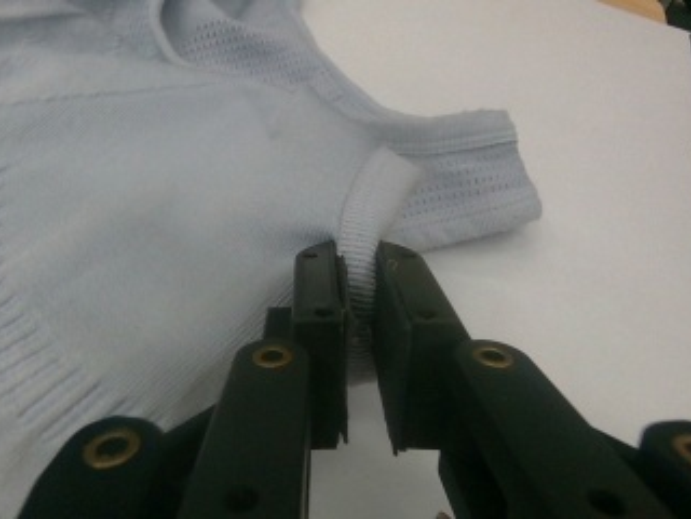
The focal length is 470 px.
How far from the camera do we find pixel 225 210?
16.2 cm

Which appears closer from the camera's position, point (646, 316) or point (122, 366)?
point (122, 366)

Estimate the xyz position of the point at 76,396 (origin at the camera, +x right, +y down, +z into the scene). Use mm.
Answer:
(-70, 36, 116)

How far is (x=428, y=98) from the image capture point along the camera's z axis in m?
0.252

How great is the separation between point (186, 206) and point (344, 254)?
7.8cm

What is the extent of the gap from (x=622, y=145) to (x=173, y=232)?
0.783ft

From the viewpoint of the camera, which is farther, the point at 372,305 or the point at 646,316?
the point at 646,316

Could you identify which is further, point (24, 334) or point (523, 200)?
point (523, 200)

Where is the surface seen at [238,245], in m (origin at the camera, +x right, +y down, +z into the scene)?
(-0.036, -0.005, 0.154)

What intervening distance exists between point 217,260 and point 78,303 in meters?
0.044

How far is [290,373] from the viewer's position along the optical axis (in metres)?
0.066

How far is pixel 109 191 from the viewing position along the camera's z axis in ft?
0.535

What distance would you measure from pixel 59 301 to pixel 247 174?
7.5cm

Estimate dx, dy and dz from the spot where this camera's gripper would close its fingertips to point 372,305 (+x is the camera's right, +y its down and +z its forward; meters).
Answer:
(0.006, 0.004, -0.006)

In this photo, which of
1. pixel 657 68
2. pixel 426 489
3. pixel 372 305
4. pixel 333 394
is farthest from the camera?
pixel 657 68

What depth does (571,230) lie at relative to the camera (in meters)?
0.222

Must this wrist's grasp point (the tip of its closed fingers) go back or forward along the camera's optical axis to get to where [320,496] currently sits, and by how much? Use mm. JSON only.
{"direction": "forward", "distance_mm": 29}

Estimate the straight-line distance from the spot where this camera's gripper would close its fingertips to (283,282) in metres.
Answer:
0.034

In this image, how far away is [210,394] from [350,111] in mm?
127

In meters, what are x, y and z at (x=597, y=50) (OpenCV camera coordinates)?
(0.160, -0.133, 0.311)

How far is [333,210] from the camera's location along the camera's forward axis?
0.152m

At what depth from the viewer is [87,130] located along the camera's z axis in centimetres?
17.5

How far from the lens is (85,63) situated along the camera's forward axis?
0.621 feet

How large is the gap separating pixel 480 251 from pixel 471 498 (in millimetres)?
148

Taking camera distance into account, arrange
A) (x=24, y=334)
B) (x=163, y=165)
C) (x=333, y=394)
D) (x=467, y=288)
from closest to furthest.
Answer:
(x=333, y=394)
(x=24, y=334)
(x=163, y=165)
(x=467, y=288)

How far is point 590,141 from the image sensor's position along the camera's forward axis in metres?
0.260

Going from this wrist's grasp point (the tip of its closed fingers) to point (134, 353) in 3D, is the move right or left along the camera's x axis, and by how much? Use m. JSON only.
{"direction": "left", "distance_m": 0.059}
